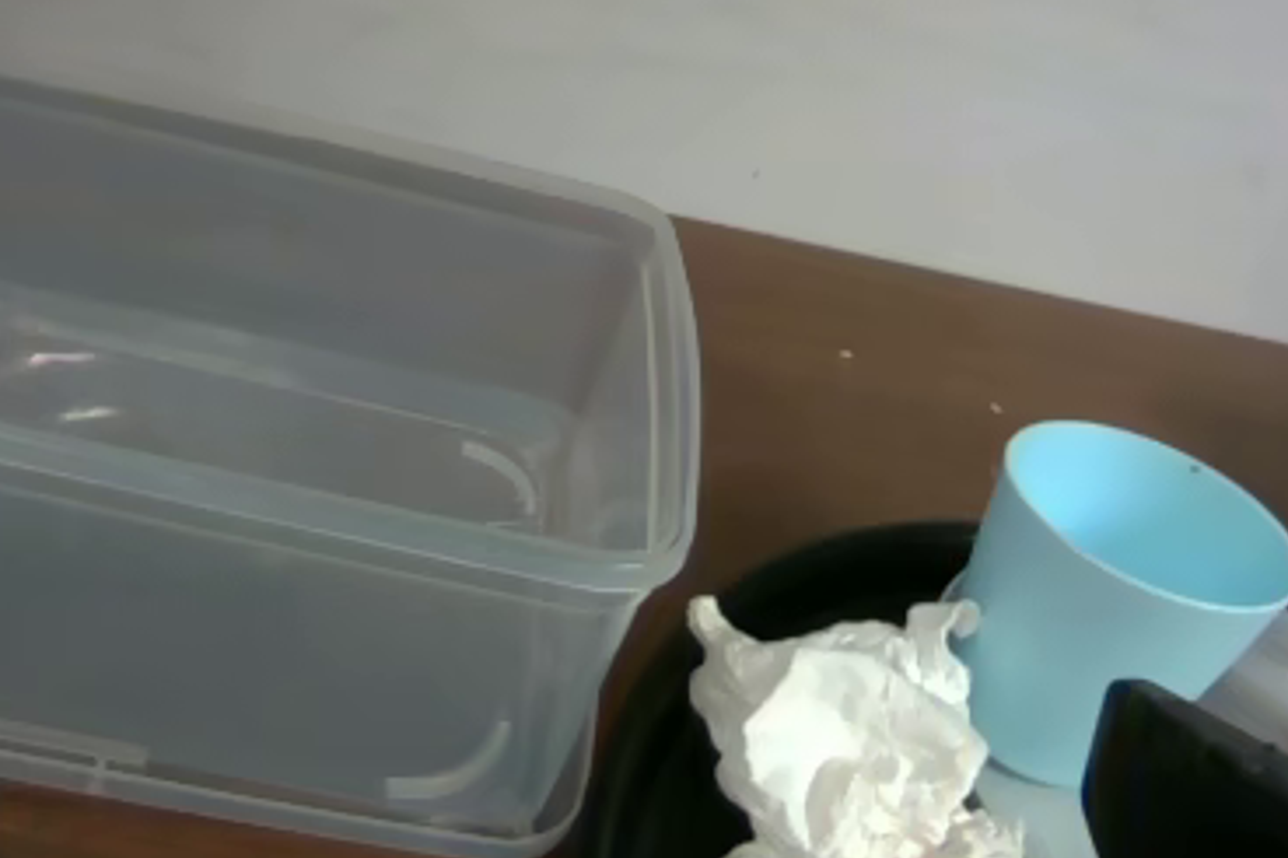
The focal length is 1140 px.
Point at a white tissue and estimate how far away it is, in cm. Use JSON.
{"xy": [834, 712], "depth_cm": 27.7}
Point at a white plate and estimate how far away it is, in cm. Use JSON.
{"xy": [1268, 695], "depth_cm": 38.1}
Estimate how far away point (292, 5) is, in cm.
58.2
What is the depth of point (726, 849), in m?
0.28
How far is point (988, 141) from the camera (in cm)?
61.2
